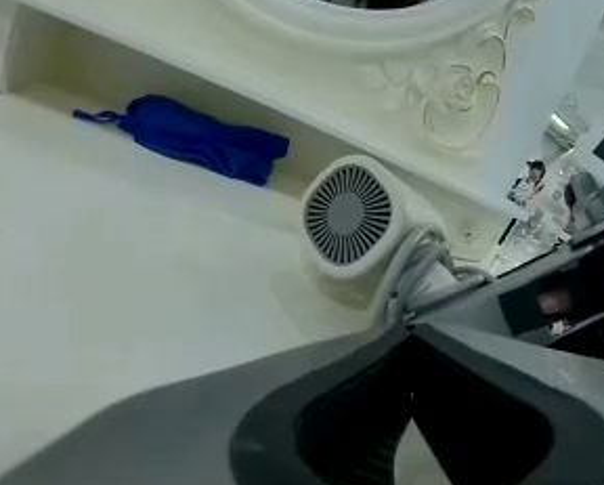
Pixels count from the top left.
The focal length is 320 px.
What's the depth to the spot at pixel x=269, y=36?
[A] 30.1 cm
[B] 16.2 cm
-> A
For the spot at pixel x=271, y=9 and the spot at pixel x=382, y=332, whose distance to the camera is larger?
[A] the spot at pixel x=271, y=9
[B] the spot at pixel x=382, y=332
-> A
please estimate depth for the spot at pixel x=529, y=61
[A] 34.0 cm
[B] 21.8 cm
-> A
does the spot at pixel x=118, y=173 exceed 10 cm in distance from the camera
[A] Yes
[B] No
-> A
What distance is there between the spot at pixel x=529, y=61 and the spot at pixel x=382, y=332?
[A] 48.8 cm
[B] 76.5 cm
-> A
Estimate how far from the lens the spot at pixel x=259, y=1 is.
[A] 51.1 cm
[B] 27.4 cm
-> B
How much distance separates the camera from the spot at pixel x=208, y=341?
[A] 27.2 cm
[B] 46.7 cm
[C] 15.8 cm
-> C
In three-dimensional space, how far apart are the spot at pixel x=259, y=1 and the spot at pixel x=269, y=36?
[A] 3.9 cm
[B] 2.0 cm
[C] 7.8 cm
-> A
